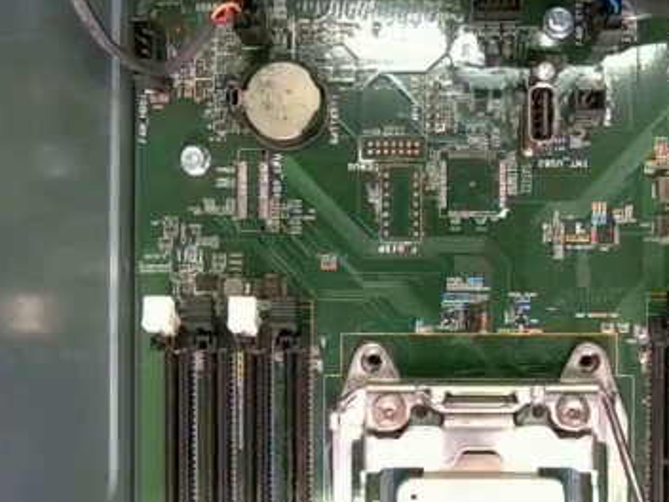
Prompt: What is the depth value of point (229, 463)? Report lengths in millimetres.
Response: 196 mm

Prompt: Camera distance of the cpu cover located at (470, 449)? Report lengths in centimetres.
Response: 18.3 cm

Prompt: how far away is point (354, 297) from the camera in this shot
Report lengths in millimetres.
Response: 196 mm

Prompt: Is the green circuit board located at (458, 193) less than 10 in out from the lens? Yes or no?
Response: yes

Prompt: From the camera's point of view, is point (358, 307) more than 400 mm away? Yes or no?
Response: no

